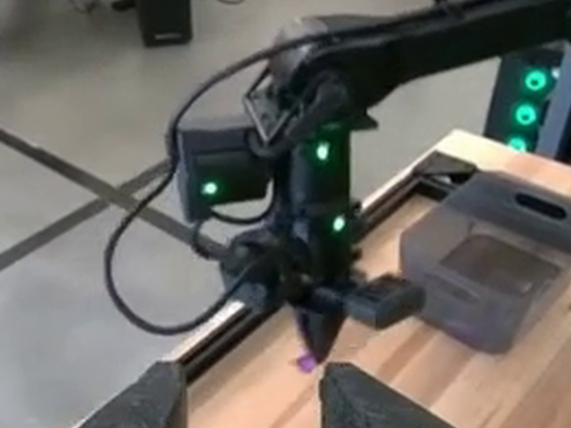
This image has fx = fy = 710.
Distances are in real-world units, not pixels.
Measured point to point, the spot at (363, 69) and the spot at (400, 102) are 2.7 m apart.
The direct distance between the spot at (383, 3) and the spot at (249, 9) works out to 0.7 m.
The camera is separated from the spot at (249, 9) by 4.0 m.
